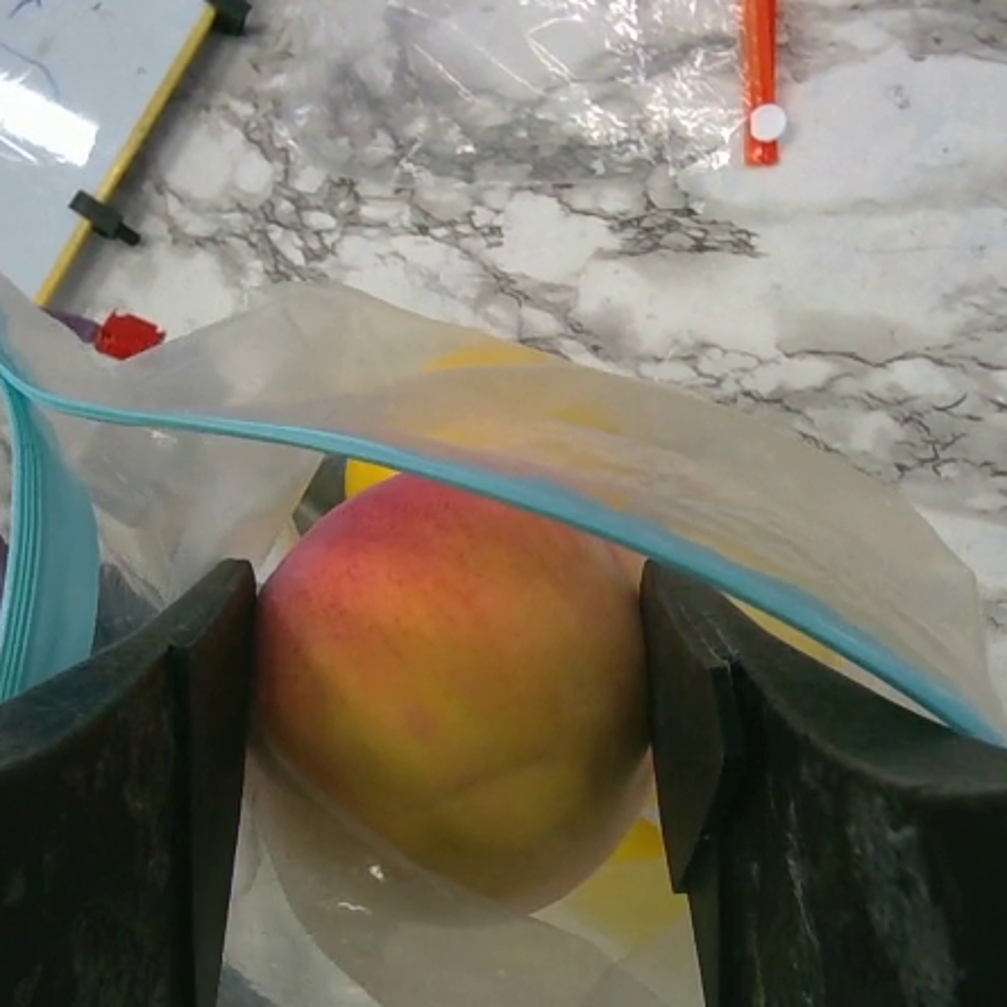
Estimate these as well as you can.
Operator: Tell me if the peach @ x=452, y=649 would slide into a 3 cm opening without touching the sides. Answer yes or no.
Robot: no
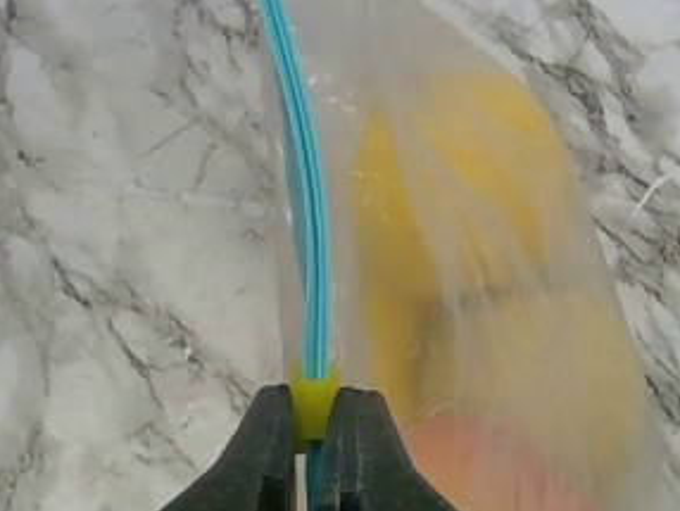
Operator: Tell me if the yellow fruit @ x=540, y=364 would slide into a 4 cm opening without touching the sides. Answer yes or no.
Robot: no
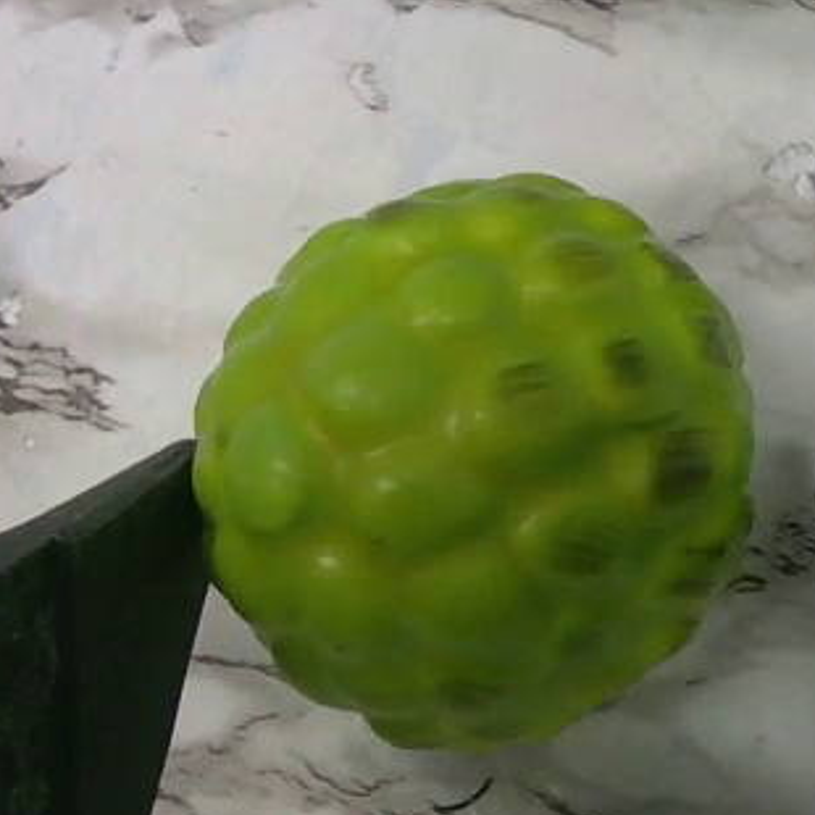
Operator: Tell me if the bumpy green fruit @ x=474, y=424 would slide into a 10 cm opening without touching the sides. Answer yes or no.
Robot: yes
